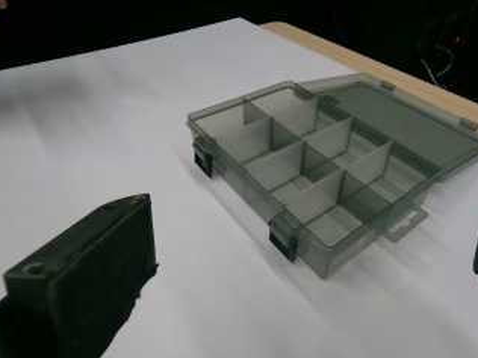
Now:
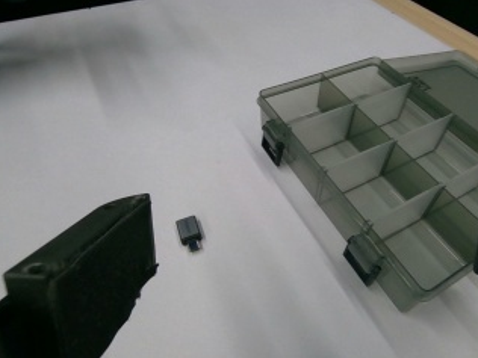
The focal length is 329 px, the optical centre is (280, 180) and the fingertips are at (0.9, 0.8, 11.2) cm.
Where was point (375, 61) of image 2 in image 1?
[290, 84]
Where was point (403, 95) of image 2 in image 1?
[314, 109]
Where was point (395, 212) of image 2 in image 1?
[305, 194]
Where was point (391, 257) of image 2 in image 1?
[303, 228]
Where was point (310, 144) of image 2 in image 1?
[239, 155]
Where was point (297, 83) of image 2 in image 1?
[222, 106]
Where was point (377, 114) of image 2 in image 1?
[293, 125]
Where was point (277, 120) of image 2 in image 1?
[204, 136]
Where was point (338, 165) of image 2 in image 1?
[256, 164]
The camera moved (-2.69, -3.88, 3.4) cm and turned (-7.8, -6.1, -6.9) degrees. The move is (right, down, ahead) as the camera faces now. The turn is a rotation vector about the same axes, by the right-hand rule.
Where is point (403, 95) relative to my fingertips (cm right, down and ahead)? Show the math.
Match in image 1: (314, 109)
Lens distortion: small
Without the rotation = (314, 109) rotated by (7.8, 6.1, 6.9) degrees = (364, 66)
Parallax in x = 364 − 403 = -39 px
Pixels from centre = 364 − 280 = 84 px
Depth = (focal length × move right − pixels from centre × move ahead) / parallax = (329 × (-2.69) − 84 × 3.4) / (-39) = (-885.01 − 285.6) / (-39) = -1170.61 / (-39) = 30.0 cm
Right of the camera = (x − centre x) × depth / focal length = (403 − 280) × 30.0 / 329 = 11.2 cm
Down from the camera = (y − centre y) × depth / focal length = (95 − 180) × 30.0 / 329 = -7.8 cm
Offset = (right, down, depth) − fingertips = (11.2, -7.8, 30.0) − (0.9, 0.8, 11.2) = (10.3, -8.6, 18.8) cm
Between the fingers? no
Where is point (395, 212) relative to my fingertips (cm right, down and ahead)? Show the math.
Match in image 1: (305, 194)
Lens distortion: small
Without the rotation = (305, 194) rotated by (7.8, 6.1, 6.9) degrees = (342, 154)
Parallax in y = 154 − 212 = -58 px
Pixels from centre = 154 − 180 = -26 px
Depth = (focal length × move down − pixels from centre × move ahead) / parallax = (329 × (-3.88) − (-26) × 3.4) / (-58) = (-1276.52 − (-88.4)) / (-58) = -1188.12 / (-58) = 20.5 cm
Right of the camera = (x − centre x) × depth / focal length = (395 − 280) × 20.5 / 329 = 7.2 cm
Down from the camera = (y − centre y) × depth / focal length = (212 − 180) × 20.5 / 329 = 2.0 cm
Offset = (right, down, depth) − fingertips = (7.2, 2.0, 20.5) − (0.9, 0.8, 11.2) = (6.3, 1.2, 9.3) cm
Between the fingers? no
